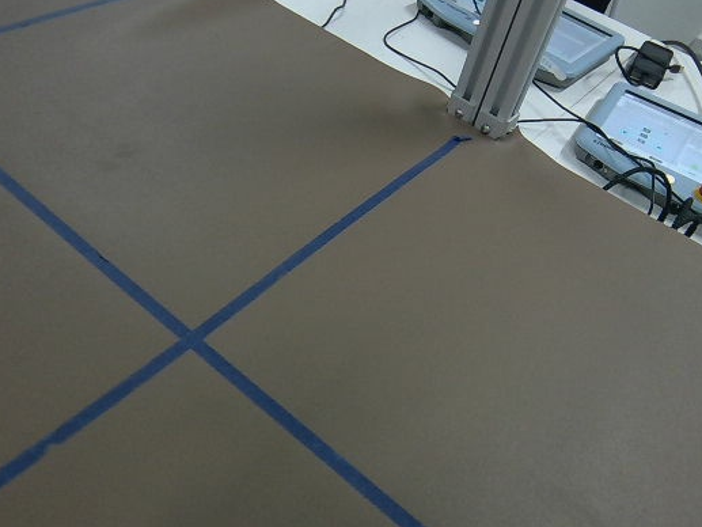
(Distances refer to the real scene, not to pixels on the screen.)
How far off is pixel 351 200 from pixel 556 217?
189mm

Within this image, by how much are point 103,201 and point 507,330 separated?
1.053ft

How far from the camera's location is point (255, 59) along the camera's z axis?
66.4cm

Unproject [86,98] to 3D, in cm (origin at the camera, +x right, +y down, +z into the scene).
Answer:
(-23.7, -14.8, 56.9)

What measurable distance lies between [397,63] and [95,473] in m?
0.747

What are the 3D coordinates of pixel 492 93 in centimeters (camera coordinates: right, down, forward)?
(13.6, -16.4, 60.7)

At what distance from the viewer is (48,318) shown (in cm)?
40.5

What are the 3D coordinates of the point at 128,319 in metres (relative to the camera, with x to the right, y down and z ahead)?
(-0.147, 0.037, 0.415)

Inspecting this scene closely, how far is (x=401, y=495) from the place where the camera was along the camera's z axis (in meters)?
0.363

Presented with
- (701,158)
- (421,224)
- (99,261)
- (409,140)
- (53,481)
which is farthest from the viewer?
(701,158)

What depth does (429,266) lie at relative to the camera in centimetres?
49.7

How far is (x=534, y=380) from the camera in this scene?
1.433ft

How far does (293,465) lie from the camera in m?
0.365

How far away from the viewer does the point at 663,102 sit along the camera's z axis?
0.919 meters

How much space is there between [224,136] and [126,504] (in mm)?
335

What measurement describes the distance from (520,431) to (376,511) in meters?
0.114

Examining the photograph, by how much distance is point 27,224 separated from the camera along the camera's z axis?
456 mm

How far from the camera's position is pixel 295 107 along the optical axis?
614 mm

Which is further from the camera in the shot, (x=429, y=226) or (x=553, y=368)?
(x=429, y=226)

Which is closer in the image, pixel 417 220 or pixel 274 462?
pixel 274 462

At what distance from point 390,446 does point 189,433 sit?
0.121m

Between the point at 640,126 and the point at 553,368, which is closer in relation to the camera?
the point at 553,368

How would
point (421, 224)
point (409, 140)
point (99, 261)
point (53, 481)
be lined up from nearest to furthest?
1. point (53, 481)
2. point (99, 261)
3. point (421, 224)
4. point (409, 140)
